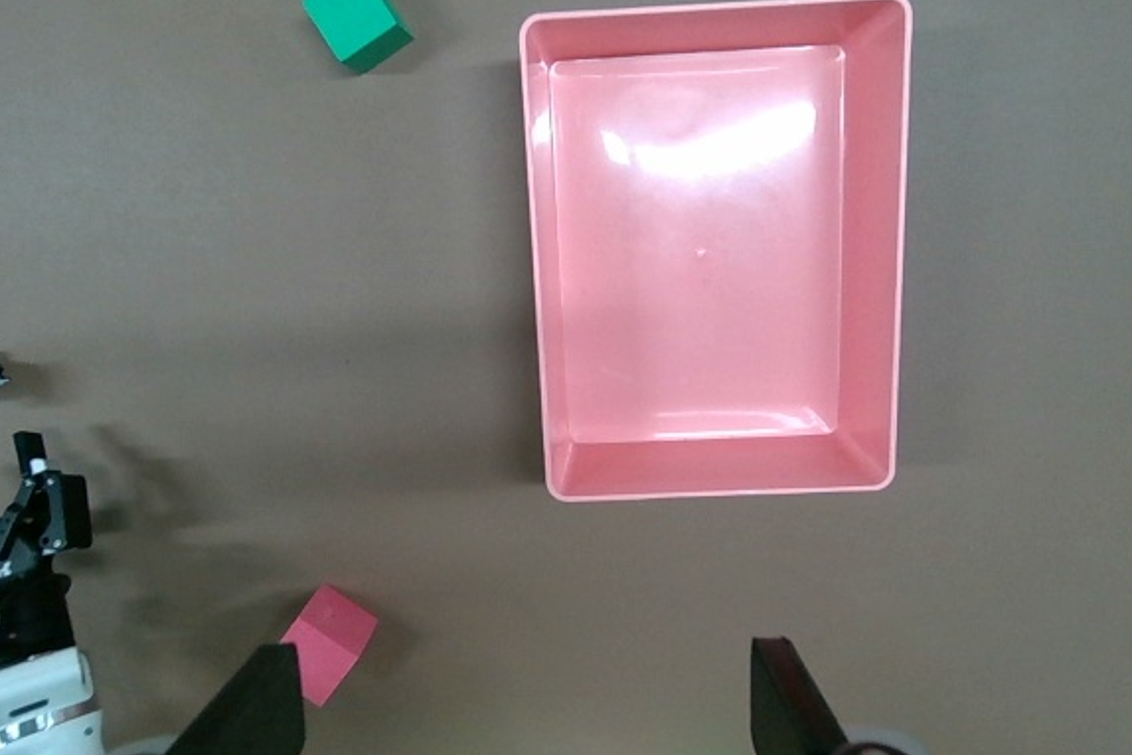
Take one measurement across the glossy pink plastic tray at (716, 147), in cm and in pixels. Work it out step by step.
Physical size ≈ 32.7 cm
Edge pixels: (714, 6), (732, 492)
Apparent size = √((732 - 714)² + (492 - 6)²) = 486 px
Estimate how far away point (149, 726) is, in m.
0.716
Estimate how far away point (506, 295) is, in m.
0.609
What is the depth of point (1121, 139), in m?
0.562
